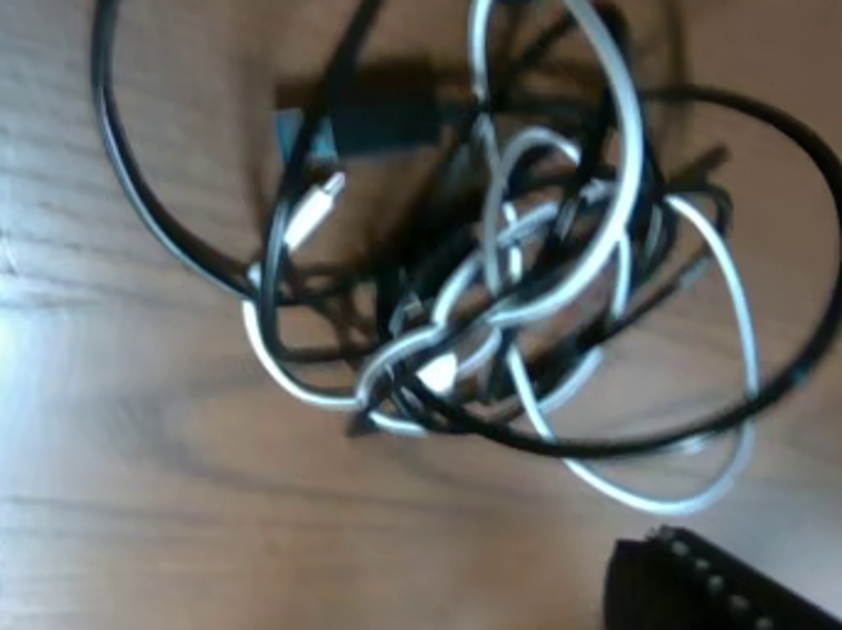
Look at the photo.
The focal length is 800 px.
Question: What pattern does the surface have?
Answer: Wood grain

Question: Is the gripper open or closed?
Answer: Can't tell; only one part shows

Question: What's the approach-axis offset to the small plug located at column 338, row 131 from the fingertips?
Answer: 12.2 centimetres

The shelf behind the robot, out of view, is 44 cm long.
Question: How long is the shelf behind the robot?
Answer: The shelf behind the robot is 44 cm long.

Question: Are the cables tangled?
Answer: Yes, the cables are tangled together.

